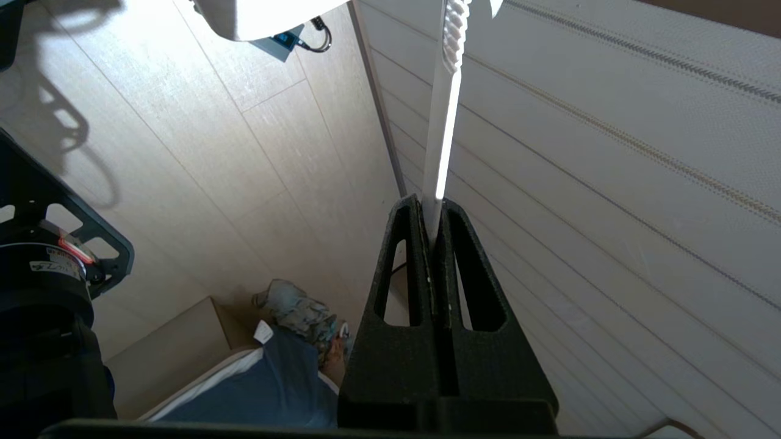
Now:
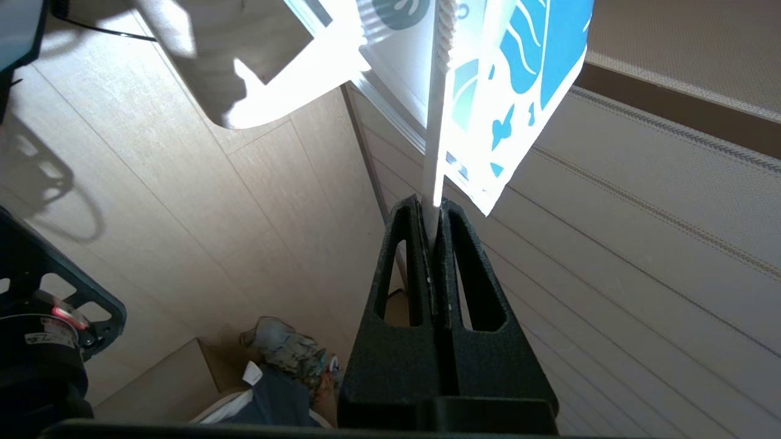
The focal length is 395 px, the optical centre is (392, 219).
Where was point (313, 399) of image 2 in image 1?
[323, 362]
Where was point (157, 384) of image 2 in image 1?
[172, 339]
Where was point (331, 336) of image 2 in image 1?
[342, 303]
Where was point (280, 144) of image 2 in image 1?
[295, 103]
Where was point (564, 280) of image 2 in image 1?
[582, 249]
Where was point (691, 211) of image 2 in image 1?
[728, 171]
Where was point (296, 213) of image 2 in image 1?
[310, 176]
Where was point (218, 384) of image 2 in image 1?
[230, 341]
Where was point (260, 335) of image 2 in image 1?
[272, 298]
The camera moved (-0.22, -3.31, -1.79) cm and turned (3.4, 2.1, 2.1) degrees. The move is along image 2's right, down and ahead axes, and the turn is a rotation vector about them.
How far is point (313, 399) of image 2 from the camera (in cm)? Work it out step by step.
In image 1: (323, 362)
Lens distortion: small
With the camera's turn undone = (323, 362) rotated by (-3.4, -2.1, -2.1) degrees = (312, 393)
Disparity in y = 393 − 399 = -6 px, too small to triangulate
Depth by eye ≈ 156.5 cm
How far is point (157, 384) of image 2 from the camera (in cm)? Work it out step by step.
In image 1: (172, 339)
Lens distortion: small
With the camera's turn undone = (172, 339) rotated by (-3.4, -2.1, -2.1) degrees = (153, 377)
Disparity in y = 377 − 384 = -7 px, too small to triangulate
Depth by eye ≈ 121.2 cm
